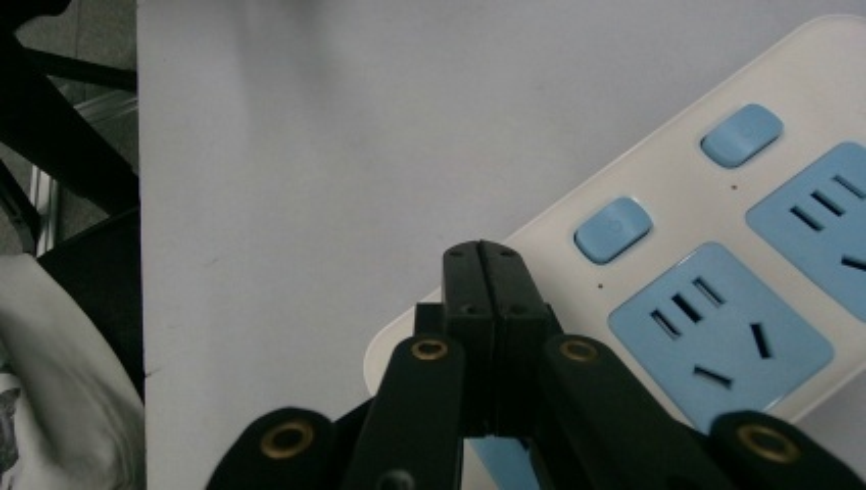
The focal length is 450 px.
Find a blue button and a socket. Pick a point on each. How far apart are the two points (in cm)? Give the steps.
Blue button: at (740, 137), depth ≈ 11.3 cm
Socket: at (726, 348), depth ≈ 9.8 cm
Difference in the image plane ≈ 5.2 cm
Depth difference = 11.3 − 9.8 = 1.5 cm
Distance = √(difference in the image plane² + depth difference²) = √(5.2² + 1.5²) = 5.4 cm
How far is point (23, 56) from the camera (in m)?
0.339
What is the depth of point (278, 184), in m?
0.179
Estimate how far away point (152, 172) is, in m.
0.196
